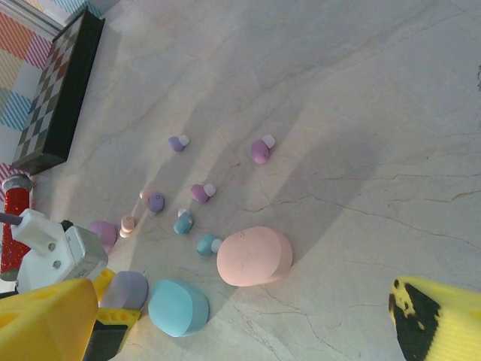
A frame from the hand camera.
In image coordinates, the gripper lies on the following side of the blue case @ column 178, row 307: right.
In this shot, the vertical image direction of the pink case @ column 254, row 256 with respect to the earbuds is down.
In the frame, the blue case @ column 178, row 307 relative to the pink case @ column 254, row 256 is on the left.
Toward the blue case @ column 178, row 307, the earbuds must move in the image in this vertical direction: down.
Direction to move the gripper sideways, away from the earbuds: right.
